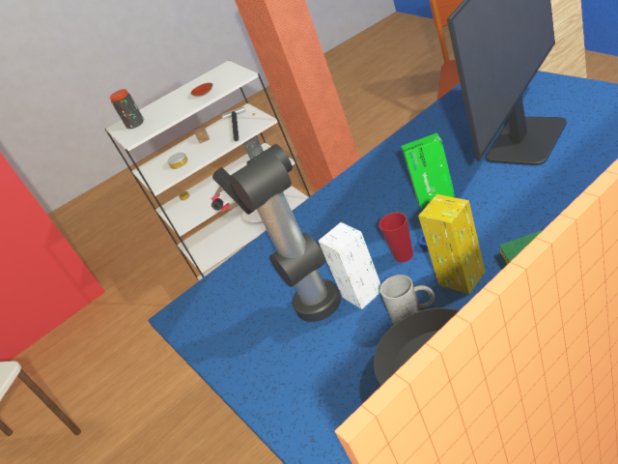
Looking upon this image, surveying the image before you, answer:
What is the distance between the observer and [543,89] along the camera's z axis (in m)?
1.91

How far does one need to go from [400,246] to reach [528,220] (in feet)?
1.03

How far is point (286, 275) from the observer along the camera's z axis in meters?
1.39

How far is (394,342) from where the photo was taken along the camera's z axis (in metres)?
1.32

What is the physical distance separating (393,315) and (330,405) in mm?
231

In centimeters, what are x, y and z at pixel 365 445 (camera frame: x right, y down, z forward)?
(5.1, 19.4, 57.4)

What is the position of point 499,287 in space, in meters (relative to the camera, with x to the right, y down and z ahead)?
(0.194, 0.057, 0.636)

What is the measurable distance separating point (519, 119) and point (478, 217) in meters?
0.33

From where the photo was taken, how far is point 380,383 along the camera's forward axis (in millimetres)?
1220

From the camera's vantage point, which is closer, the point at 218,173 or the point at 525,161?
the point at 525,161

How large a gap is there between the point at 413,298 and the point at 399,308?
0.125 feet

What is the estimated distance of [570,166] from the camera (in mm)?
1590

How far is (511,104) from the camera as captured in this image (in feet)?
5.27

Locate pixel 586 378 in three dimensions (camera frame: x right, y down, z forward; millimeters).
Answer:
(368, 194, 823)

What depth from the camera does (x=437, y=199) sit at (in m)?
1.33

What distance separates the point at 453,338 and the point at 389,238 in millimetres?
878

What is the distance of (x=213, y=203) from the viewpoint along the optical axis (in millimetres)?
1837

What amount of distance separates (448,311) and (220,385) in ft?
1.74

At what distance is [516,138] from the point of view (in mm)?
1718
